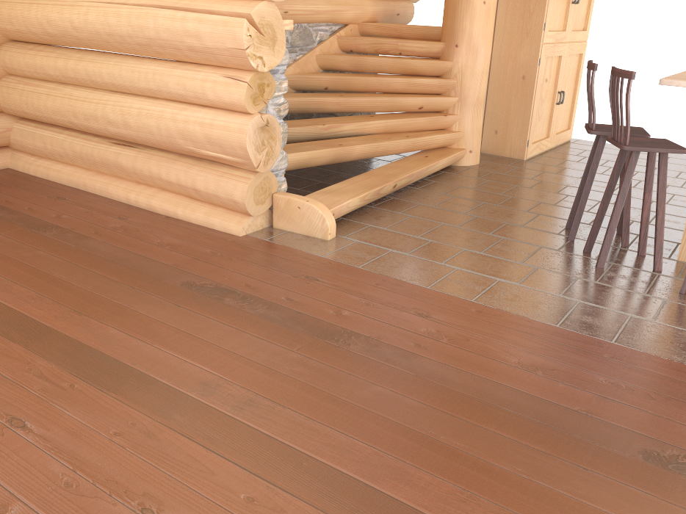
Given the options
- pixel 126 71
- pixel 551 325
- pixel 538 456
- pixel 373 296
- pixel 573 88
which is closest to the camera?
pixel 538 456

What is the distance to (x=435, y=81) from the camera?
22.9ft

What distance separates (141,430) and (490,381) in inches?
61.7

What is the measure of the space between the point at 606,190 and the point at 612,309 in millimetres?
1092

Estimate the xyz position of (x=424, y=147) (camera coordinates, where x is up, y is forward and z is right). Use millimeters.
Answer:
(1140, 6748, 843)

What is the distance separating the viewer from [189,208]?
5.08m

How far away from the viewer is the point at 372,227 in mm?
5130

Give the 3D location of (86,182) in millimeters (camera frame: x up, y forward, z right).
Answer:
(650, 5715, -2238)

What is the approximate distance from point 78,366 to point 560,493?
2.17 metres

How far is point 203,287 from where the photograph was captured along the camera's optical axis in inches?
155

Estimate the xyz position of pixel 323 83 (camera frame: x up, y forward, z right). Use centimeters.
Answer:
(181, 678, -20)

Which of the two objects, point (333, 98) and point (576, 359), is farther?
point (333, 98)

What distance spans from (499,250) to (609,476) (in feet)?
8.10

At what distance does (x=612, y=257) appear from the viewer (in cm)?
471

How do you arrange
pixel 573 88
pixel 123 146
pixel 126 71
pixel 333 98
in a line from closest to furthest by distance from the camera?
pixel 126 71 < pixel 123 146 < pixel 333 98 < pixel 573 88

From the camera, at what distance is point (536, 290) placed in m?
4.09

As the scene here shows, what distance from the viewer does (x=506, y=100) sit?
7656mm

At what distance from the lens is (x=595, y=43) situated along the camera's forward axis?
436 inches

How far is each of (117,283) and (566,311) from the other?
268cm

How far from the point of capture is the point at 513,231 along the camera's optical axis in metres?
5.17

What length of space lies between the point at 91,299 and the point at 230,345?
0.98 metres

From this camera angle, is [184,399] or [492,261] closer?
[184,399]

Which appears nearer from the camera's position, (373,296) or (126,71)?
(373,296)
